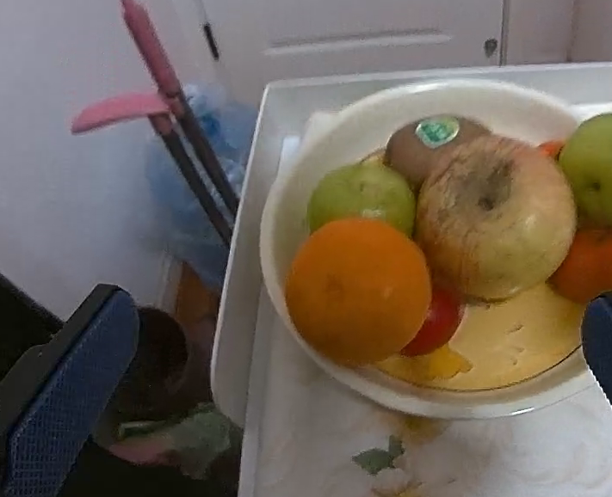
(1) From this vantage point, how far off is the surface at (391, 34) in centimetres? Answer in JSON.
Solution: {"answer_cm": 122.6}
(2) How far is the surface at (174, 29) from me, looking through this camera in centimetres? Answer in JSON.
Solution: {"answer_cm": 118.8}
(3) Does the camera see the surface at (241, 17) at a greater distance than the surface at (132, 197)? Answer in JSON.
Solution: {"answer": true}
